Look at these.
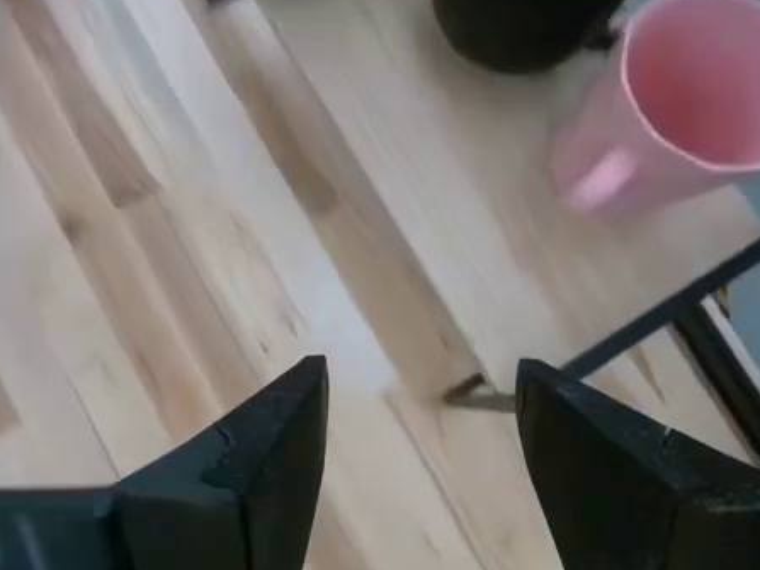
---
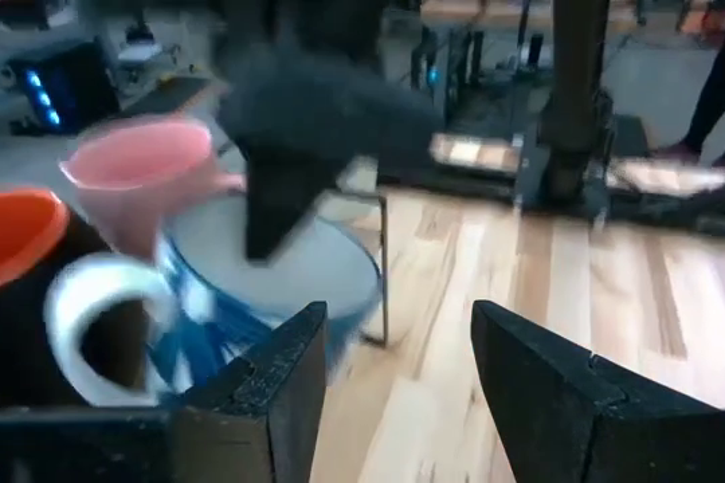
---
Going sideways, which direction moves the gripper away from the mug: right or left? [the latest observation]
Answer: right
